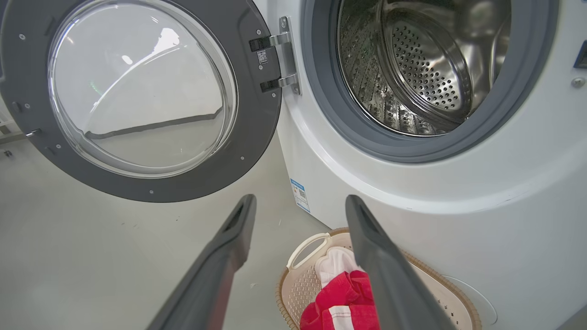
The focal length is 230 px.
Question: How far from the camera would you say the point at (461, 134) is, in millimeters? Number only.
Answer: 288

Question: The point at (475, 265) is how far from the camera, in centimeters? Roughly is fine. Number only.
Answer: 33

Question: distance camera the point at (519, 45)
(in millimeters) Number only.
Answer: 212

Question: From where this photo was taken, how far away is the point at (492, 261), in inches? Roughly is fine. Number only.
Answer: 12

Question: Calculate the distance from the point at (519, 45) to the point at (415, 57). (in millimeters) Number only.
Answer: 506

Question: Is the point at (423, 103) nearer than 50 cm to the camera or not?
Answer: no

